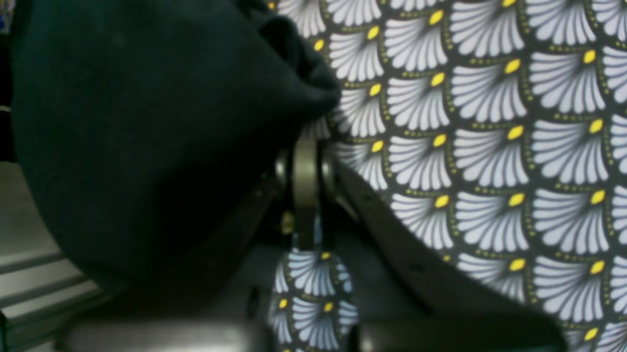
Tell me the distance from the viewpoint to point (475, 199).
Its depth is about 120 millimetres.
Out of point (486, 119) and point (324, 286), which one is the farther away?
Looks like point (324, 286).
How far is point (362, 97) from me, looking through this camera?
The depth is 134 millimetres.
More than 55 millimetres between the camera and point (490, 253)? True or false?
true
